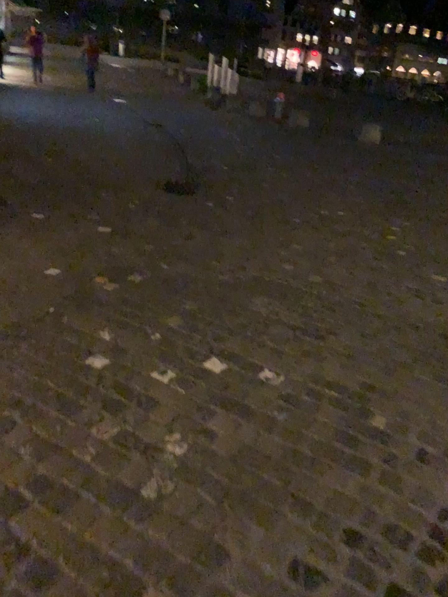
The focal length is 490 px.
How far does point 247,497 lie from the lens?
5.28ft

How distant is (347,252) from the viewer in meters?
4.23

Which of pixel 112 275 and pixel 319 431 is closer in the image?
pixel 319 431

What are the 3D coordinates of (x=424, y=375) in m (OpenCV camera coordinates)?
(1.01, 0.42, 2.48)

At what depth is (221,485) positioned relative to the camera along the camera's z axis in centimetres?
164

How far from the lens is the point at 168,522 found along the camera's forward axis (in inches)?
58.2

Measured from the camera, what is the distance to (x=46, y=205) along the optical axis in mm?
4594

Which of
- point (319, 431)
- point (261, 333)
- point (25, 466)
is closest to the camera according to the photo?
point (25, 466)

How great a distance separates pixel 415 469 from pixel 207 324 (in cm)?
128

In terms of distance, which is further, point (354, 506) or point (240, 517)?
point (354, 506)

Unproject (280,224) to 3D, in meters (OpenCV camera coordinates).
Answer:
(0.56, -0.67, 4.87)

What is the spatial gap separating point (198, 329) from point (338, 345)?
0.76m

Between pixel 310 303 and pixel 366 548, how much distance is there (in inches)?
71.2

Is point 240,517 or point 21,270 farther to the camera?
point 21,270

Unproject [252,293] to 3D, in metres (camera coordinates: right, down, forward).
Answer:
(0.19, 0.01, 3.18)

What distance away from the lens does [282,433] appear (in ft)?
6.34

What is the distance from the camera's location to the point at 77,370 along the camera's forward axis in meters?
2.15

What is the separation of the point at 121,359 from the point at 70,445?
595mm

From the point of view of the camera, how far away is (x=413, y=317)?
3117 millimetres

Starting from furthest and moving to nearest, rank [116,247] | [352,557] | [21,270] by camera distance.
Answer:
[116,247], [21,270], [352,557]

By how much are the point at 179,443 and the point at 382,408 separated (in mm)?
931

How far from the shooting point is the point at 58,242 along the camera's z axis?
12.2 ft

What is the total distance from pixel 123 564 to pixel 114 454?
0.44 m
